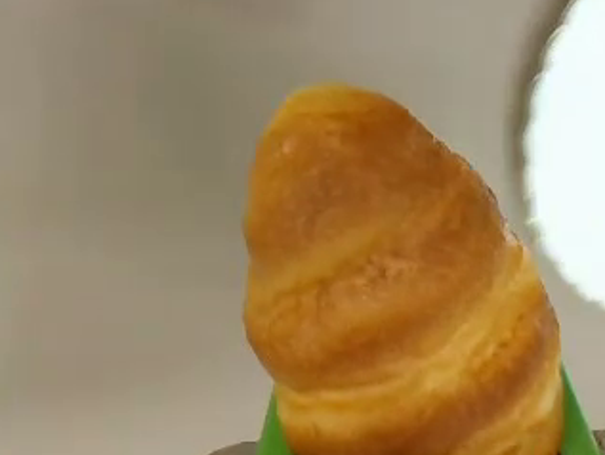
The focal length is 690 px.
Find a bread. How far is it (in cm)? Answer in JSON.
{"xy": [405, 335], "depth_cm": 9.6}
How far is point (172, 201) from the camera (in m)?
0.279
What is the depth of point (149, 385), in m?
0.324
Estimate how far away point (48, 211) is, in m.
0.270
